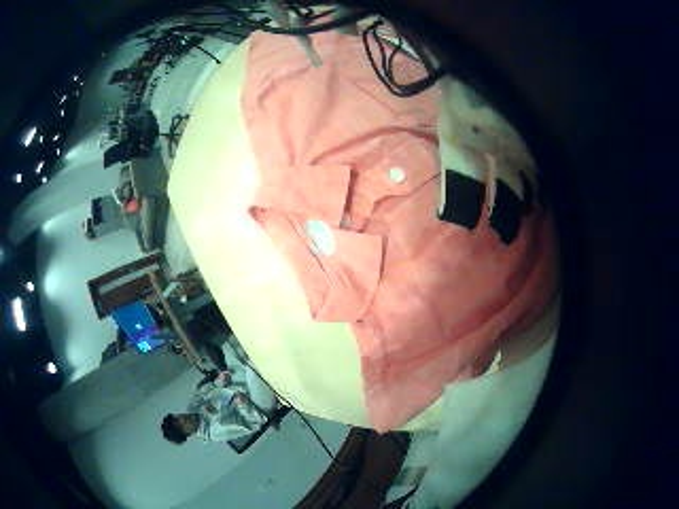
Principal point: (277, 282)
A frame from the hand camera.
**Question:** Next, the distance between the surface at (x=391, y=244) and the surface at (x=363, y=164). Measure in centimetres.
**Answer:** Roughly 7.0 cm.

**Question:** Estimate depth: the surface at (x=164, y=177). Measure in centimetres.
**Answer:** Maybe 192.7 cm.

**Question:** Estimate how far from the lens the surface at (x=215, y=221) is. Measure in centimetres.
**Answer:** It's about 27.2 cm away.

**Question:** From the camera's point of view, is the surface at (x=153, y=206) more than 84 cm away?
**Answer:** Yes.

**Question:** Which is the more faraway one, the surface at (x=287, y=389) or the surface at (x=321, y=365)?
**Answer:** The surface at (x=287, y=389) is the more distant one.

